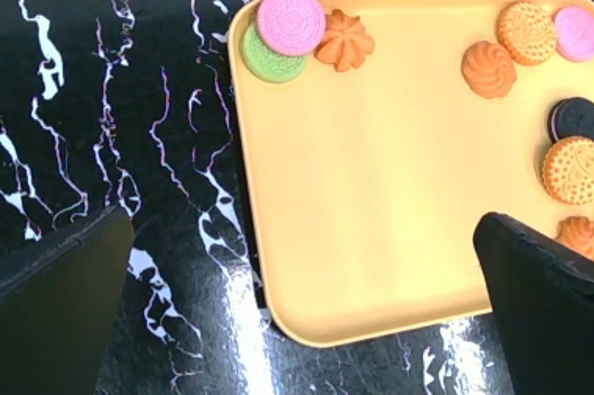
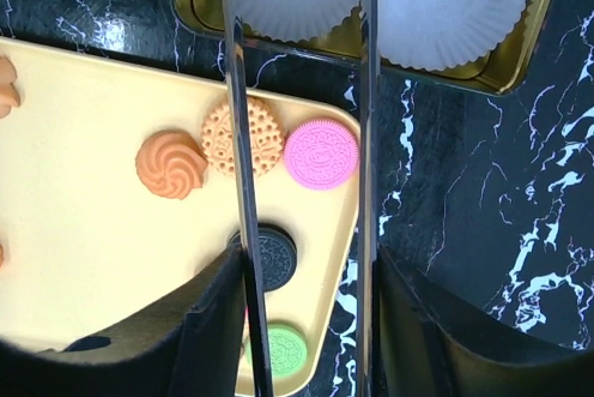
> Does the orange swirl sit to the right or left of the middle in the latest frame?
left
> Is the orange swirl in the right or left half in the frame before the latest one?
right
